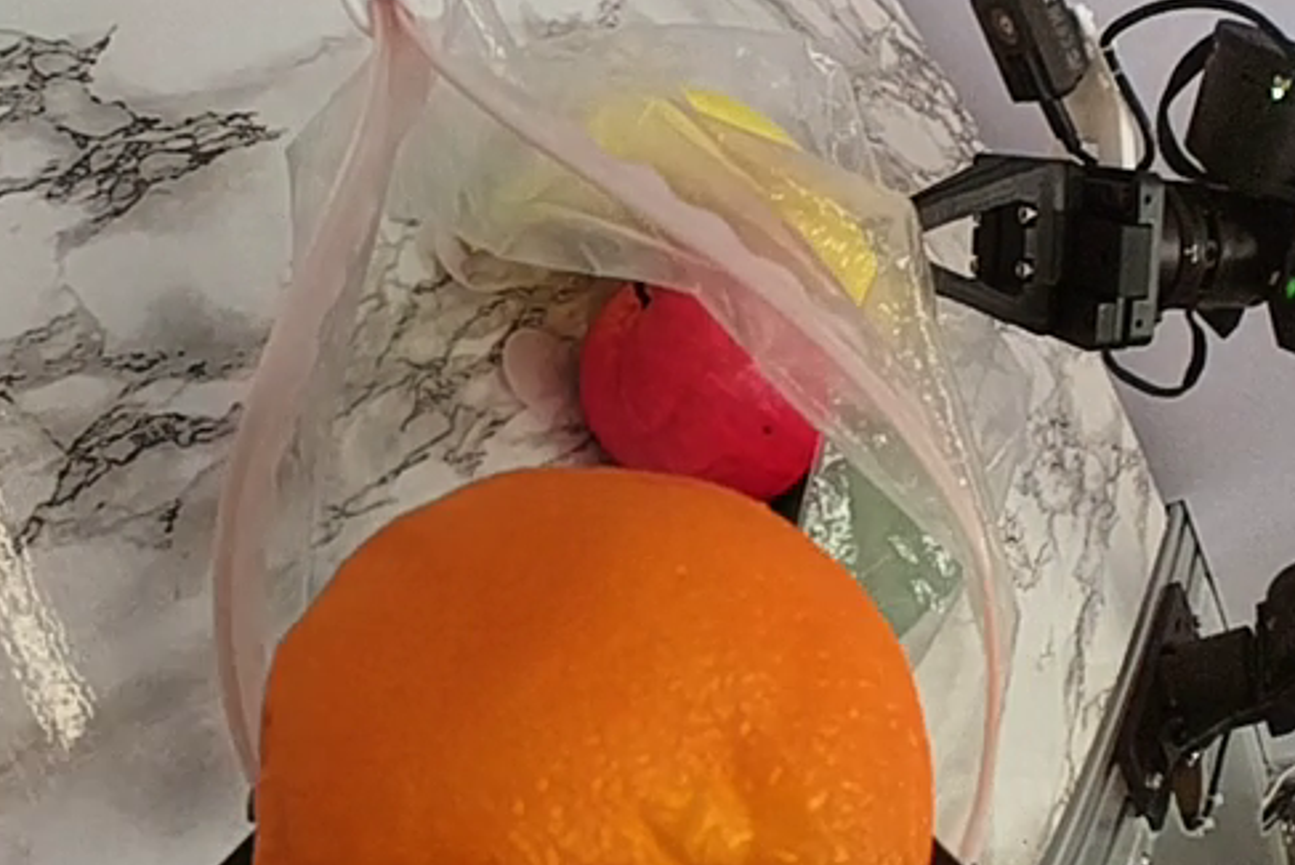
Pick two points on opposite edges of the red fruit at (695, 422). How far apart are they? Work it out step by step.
Physical size: about 6.8 cm
Edges: (597, 318), (766, 498)
Apparent size = sqrt((766 - 597)^2 + (498 - 318)^2) = 247 px
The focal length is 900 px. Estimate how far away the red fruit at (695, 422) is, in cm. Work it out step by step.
Depth = focal length * physical size / apparent size = 900 * 6.8 / 247 = 24.8 cm
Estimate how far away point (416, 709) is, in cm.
6.5
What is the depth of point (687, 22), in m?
0.39
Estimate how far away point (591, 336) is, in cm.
25.2
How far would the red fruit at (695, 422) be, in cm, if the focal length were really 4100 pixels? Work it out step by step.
Depth = focal length * physical size / apparent size = 4100 * 6.8 / 247 = 112.9 cm
